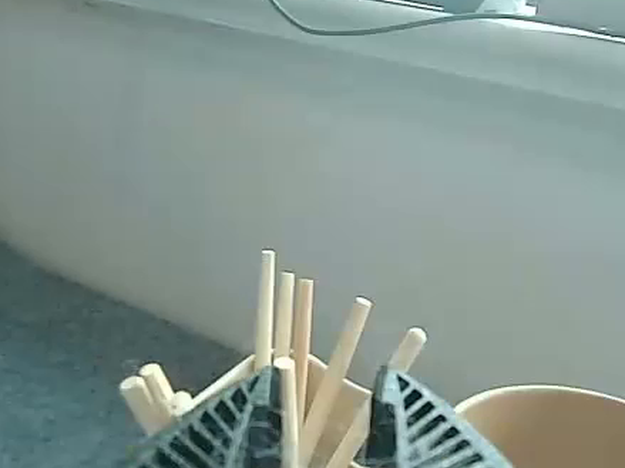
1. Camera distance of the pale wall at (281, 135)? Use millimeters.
440 mm.
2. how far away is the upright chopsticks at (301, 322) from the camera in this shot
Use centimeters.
21.0 cm.
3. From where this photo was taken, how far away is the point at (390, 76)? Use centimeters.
39.0 cm.
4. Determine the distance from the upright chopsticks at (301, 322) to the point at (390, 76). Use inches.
8.8 in.
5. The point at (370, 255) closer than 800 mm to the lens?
Yes.
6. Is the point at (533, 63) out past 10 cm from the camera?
Yes.
